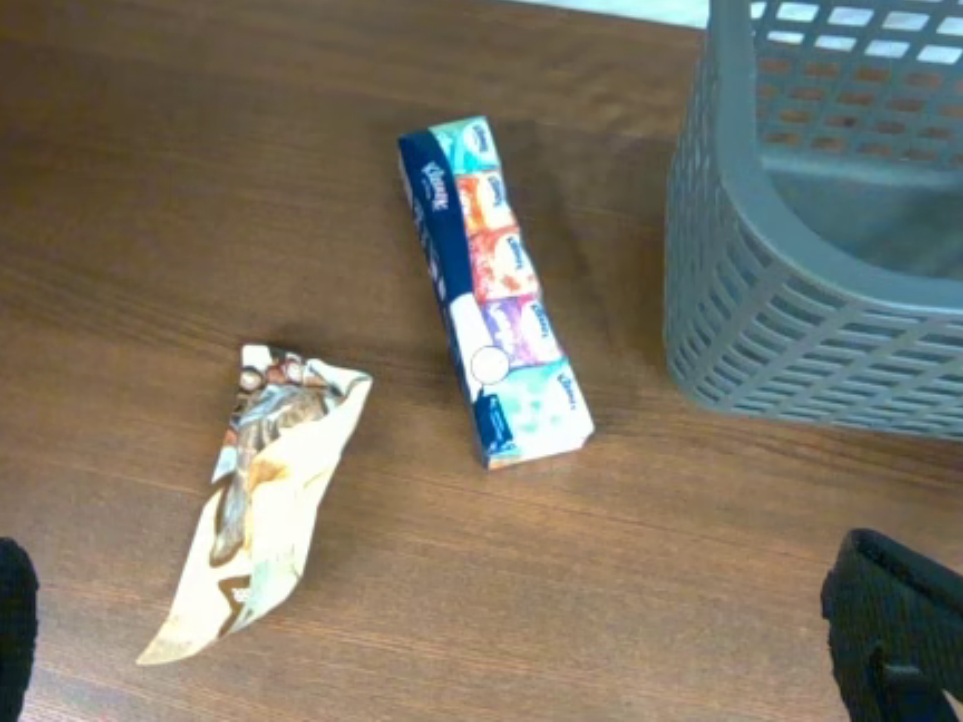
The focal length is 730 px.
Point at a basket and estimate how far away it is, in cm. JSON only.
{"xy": [921, 223], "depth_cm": 57.7}
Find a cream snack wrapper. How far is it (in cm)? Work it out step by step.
Pixel: (297, 397)
Endpoints: (214, 641), (309, 360)
Apparent span = √((309 − 214)² + (641 − 360)²) = 297 px
Actual span ≈ 18.2 cm
Depth = focal length × actual span ÷ apparent span = 730 × 18.2 ÷ 297 = 44.7 cm
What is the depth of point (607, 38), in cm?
69.0
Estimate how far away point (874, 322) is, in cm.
30.8
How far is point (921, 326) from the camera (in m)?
0.305
